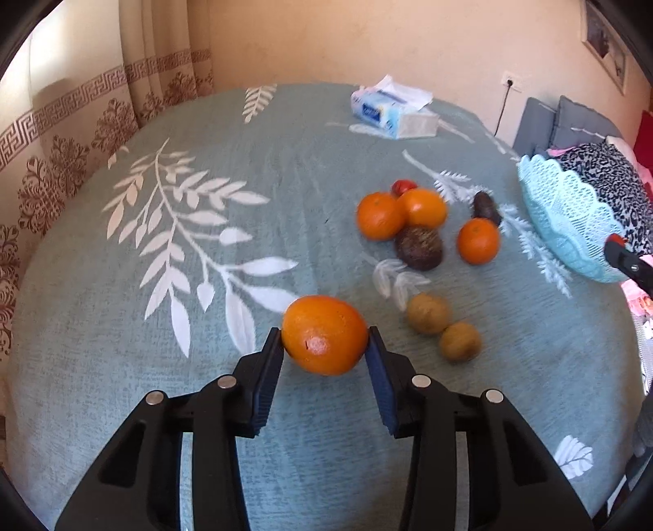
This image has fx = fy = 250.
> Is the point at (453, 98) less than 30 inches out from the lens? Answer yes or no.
No.
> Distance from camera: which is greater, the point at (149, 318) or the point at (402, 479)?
The point at (149, 318).
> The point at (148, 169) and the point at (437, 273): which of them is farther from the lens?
The point at (148, 169).
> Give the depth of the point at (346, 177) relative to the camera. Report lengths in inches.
About 9.9 inches.
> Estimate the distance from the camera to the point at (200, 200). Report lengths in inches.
About 8.8 inches.
